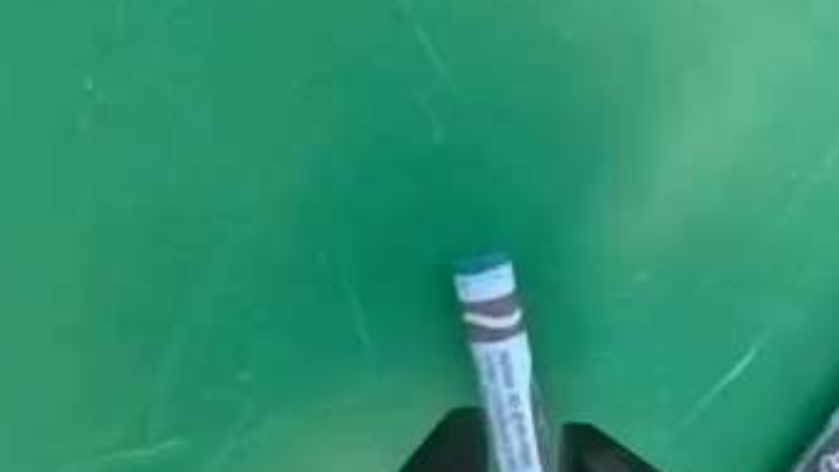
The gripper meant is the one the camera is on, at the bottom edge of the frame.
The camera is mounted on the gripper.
**Question:** Please tell me the depth of the light blue crayon at 505,405 as seen from the camera. [cm] Roughly is fine. Tell me briefly.
**Answer:** The camera is 12cm from the light blue crayon at 505,405.

